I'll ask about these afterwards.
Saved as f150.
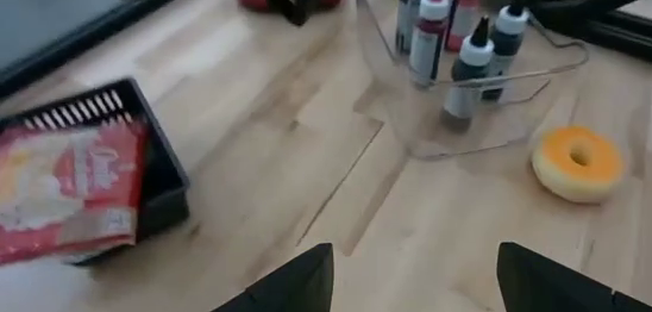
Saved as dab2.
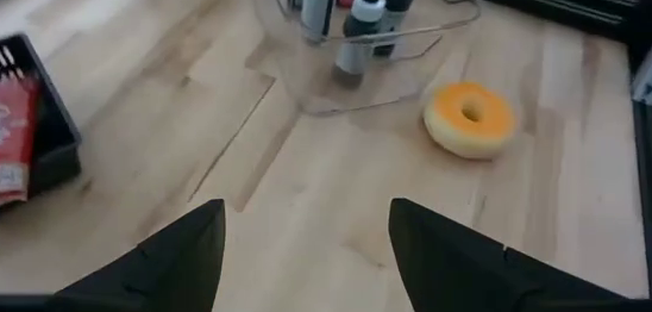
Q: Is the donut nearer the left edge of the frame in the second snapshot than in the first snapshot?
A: yes
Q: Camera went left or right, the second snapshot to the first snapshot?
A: left
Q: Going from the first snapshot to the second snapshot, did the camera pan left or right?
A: right
